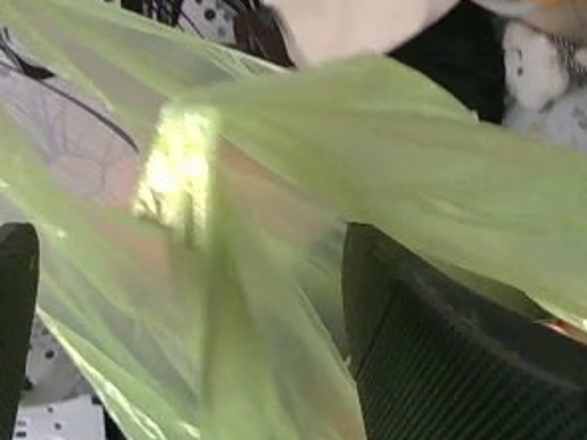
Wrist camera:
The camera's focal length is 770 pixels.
(1) How far is point (459, 0) away from point (72, 157)?
1) 79.2 centimeters
2) 46.2 centimeters
Solution: 2
(2) How far off is point (4, 373) from point (407, 290)?
1) 6.5 centimeters
2) 11.3 centimeters
Solution: 1
(3) How far back from the lens is point (48, 80)?
1) 82.5 centimeters
2) 54.1 centimeters
Solution: 1
(4) Please verify whether the lens is less than 30 centimeters from point (459, 0).
1) No
2) Yes
Solution: 1
(5) which one is more distant point (4, 373) or point (72, 157)
1) point (72, 157)
2) point (4, 373)
Solution: 1
(6) In this picture, how far from the camera is point (554, 129)?
1) 143.3 centimeters
2) 72.1 centimeters
Solution: 2
